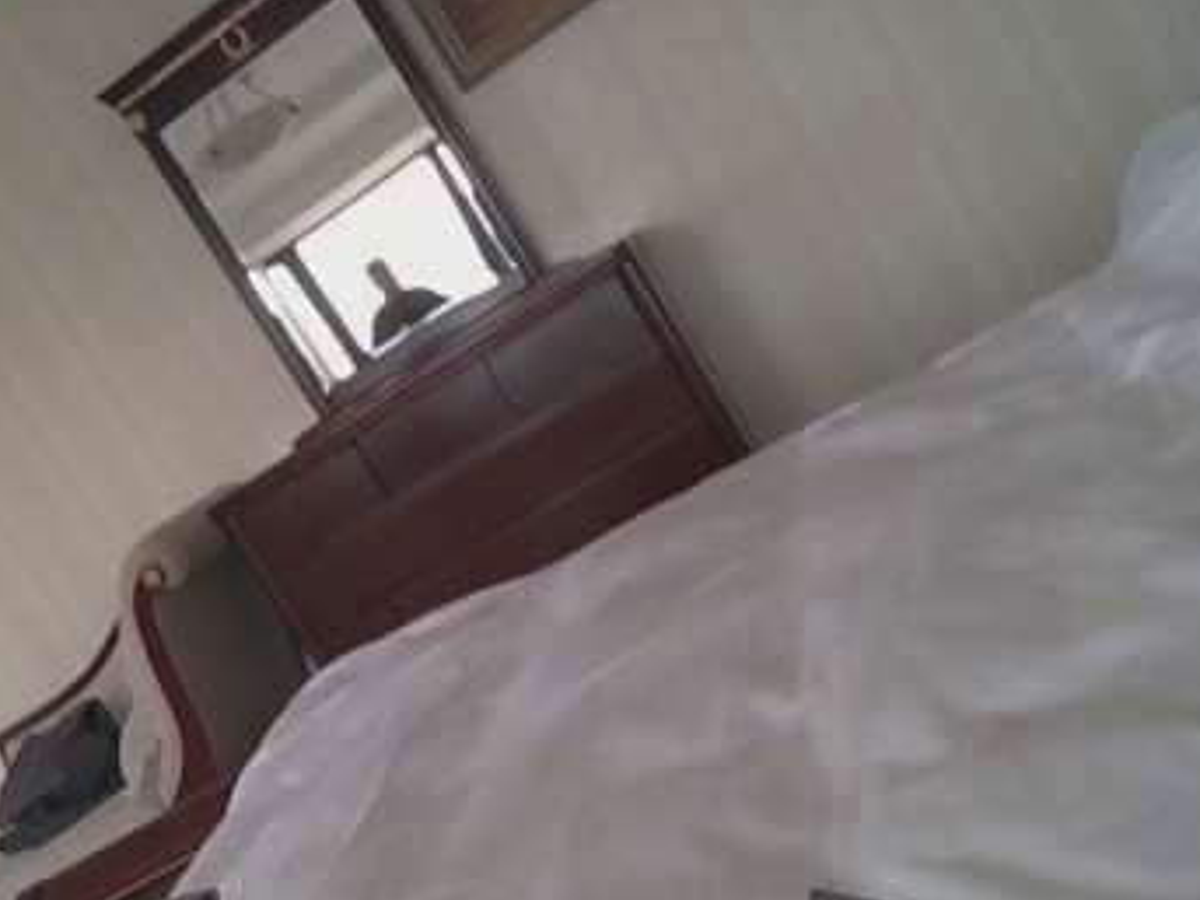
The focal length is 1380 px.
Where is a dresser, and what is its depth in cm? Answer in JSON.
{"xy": [526, 425], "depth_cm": 309.9}
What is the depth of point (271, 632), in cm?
362.8
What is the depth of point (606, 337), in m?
3.009
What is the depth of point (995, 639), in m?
0.740
